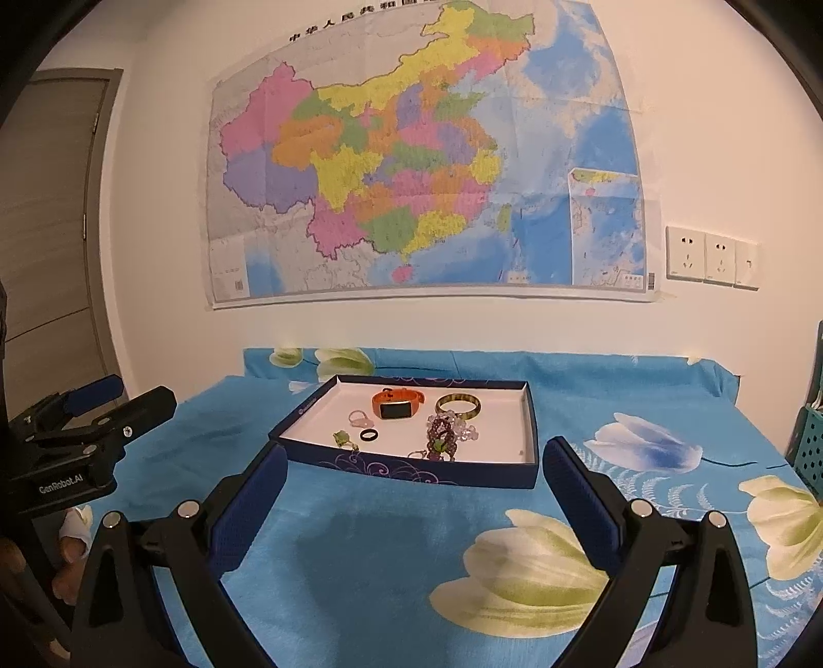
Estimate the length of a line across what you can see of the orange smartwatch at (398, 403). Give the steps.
Physical size: about 6.5 cm
Edges: (372, 403), (421, 403)
Size in pixels = 421 - 372 = 49 px
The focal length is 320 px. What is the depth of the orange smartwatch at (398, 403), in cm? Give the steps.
Distance = focal length * physical size / size in pixels = 320 * 6.5 / 49 = 42.4 cm
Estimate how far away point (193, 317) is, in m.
0.707
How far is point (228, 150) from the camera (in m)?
0.523
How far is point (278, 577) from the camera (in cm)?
18.5
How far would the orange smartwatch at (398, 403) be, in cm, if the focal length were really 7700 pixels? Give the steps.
Distance = focal length * physical size / size in pixels = 7700 * 6.5 / 49 = 1021.4 cm
